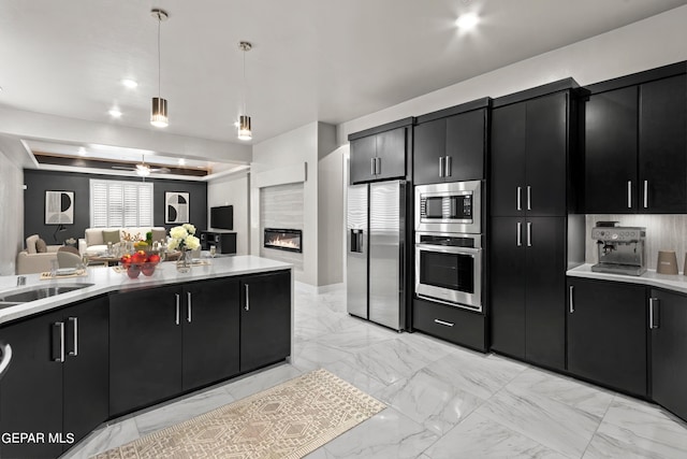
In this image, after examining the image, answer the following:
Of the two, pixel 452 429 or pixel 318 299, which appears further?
pixel 318 299

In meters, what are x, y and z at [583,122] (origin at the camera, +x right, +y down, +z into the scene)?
(2.07, -0.92, 2.91)

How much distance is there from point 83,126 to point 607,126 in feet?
23.8

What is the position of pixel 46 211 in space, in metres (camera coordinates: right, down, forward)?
(-7.95, -0.49, 9.06)

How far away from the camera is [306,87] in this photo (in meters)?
4.34

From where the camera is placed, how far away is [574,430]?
212 centimetres

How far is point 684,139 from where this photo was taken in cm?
242

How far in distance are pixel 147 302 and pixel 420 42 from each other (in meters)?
3.20

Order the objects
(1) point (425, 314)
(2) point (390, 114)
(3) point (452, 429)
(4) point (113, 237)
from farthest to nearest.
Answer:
(4) point (113, 237) > (2) point (390, 114) > (1) point (425, 314) > (3) point (452, 429)

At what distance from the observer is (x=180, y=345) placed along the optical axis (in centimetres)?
241

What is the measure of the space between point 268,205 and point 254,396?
5.15 metres

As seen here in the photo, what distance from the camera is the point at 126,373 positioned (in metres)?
2.19

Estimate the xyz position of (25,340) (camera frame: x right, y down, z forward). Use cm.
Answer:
(-150, 52, 159)

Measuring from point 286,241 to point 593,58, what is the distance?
17.4 feet

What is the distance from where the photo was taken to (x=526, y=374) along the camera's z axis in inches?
114

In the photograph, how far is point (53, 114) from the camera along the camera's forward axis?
5387 millimetres

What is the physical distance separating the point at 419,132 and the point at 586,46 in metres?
1.66

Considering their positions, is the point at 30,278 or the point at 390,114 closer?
the point at 30,278

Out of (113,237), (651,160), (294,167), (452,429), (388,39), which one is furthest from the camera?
(113,237)

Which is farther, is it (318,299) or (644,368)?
(318,299)

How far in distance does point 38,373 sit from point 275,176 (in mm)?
5292

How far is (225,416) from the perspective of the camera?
224cm

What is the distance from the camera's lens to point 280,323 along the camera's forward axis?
9.77ft
